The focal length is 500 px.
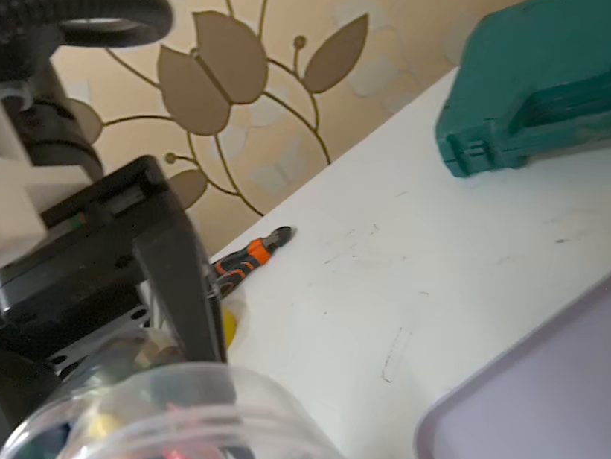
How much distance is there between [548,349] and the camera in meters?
0.403

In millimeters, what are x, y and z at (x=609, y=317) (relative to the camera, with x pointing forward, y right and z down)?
(399, 200, 60)

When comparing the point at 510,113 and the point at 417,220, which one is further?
the point at 417,220

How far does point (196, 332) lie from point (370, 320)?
0.373 m

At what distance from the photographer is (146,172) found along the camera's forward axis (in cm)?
16.9

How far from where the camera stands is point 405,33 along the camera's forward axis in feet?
2.452

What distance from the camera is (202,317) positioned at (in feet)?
0.503

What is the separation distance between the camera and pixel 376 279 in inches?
21.28

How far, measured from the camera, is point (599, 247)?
1.447ft

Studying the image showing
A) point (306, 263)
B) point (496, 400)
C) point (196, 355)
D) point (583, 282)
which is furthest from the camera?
point (306, 263)

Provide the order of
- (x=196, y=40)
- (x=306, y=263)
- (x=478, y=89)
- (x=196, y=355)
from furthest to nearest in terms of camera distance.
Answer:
(x=196, y=40) → (x=306, y=263) → (x=478, y=89) → (x=196, y=355)

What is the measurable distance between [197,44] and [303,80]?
153 millimetres

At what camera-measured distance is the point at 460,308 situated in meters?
0.466

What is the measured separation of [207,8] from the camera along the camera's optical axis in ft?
2.182

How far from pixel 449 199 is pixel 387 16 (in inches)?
11.39

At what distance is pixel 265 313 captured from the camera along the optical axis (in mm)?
599

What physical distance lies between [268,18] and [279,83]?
0.079 metres

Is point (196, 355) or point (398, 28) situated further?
point (398, 28)

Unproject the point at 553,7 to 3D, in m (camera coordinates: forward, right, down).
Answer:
(0.576, 0.224, -0.193)

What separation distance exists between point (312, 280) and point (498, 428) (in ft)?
0.852

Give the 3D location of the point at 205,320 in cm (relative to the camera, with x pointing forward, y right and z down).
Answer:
(15.3, -3.2, 2.7)

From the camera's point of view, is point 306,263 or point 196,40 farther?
point 196,40
